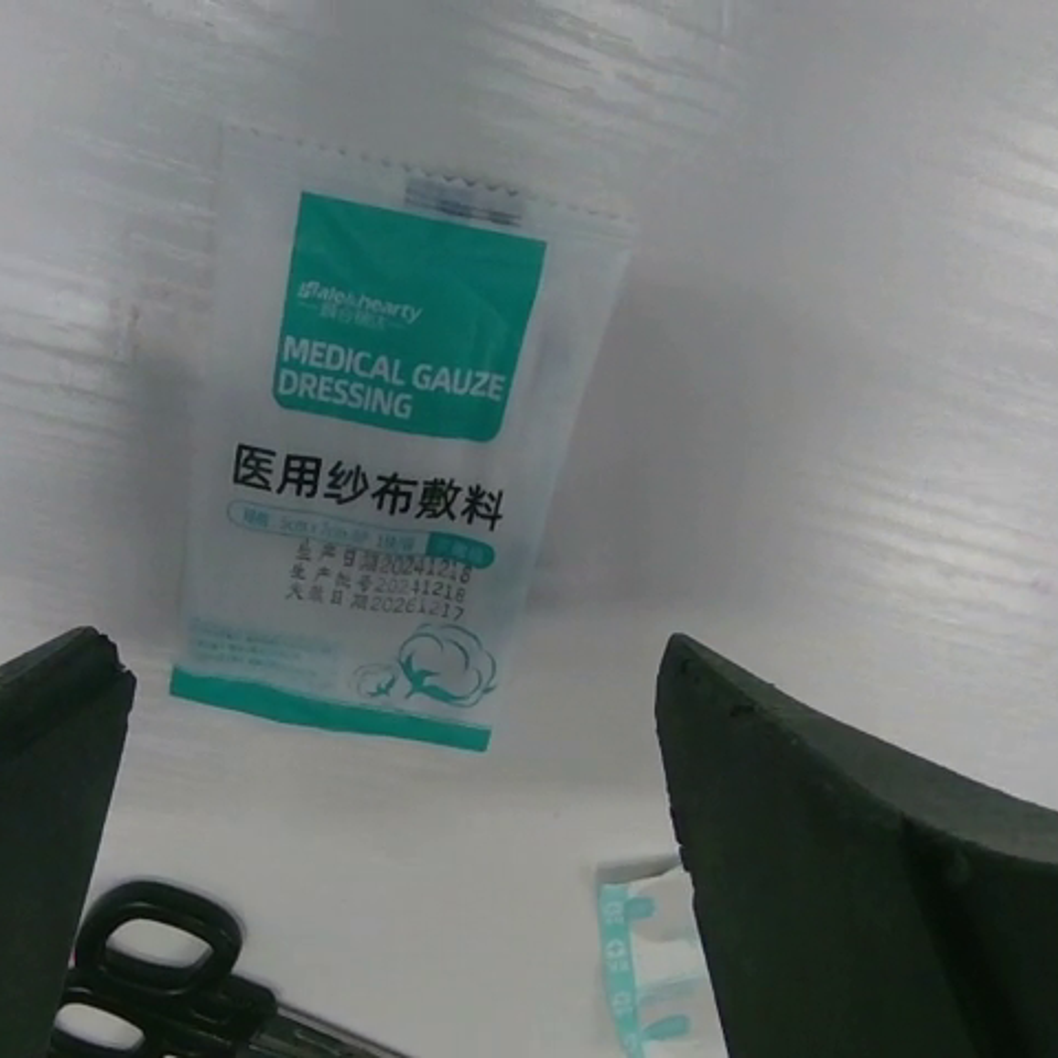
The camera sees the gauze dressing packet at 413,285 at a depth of 14.1 centimetres.
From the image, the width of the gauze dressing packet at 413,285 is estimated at 5.8 centimetres.
